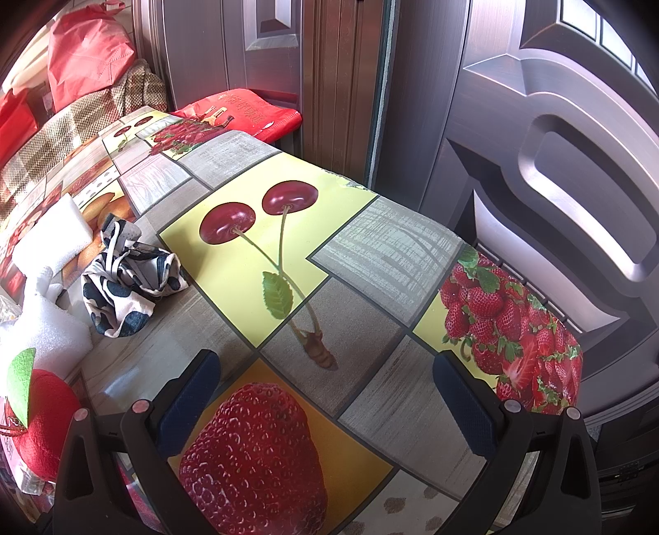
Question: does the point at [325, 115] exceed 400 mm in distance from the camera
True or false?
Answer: false

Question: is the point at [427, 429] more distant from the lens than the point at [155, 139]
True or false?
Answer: false

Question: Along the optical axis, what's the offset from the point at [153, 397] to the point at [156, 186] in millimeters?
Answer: 87 mm

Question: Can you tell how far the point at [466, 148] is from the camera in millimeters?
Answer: 287 mm

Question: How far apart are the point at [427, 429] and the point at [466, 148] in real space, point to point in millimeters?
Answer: 354 mm

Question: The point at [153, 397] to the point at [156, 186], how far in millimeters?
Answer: 178 mm

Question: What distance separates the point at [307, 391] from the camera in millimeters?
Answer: 99 mm

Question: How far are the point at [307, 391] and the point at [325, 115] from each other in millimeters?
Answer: 322 mm

